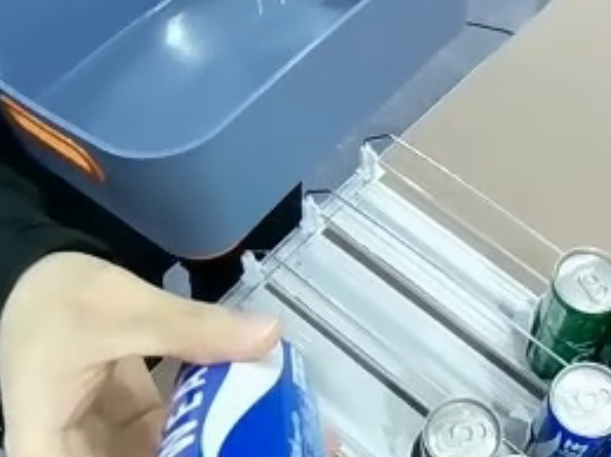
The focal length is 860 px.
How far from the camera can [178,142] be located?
50.0 centimetres

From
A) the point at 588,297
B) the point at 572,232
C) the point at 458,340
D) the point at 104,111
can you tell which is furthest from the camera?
the point at 572,232

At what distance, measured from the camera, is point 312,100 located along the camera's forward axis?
442 mm

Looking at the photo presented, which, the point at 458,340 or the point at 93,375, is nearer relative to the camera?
the point at 93,375

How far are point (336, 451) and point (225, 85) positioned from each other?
29.8 centimetres

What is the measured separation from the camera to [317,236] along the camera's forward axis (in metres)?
0.748

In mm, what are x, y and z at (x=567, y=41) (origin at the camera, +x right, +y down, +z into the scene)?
(275, -206, 864)

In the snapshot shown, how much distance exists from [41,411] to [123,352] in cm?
3.4

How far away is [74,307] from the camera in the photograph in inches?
11.08

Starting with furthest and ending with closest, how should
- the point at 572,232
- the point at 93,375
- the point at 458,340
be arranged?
the point at 572,232
the point at 458,340
the point at 93,375

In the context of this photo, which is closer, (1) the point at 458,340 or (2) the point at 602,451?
(2) the point at 602,451

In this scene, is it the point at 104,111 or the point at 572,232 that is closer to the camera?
the point at 104,111

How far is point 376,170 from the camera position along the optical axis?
77.7 cm

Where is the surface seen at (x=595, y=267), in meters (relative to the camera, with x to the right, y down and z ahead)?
(0.200, 0.023, 0.564)

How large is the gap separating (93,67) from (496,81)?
17.65 inches

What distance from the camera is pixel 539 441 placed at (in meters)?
0.560

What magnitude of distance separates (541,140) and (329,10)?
323 millimetres

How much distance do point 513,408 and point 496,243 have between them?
155 millimetres

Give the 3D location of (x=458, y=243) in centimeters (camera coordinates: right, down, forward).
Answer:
(13.4, 1.2, 73.5)

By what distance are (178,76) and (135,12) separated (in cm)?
6.2

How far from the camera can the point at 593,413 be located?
506 mm

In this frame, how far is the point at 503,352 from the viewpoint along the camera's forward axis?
26.71 inches

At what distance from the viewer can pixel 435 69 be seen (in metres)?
2.055
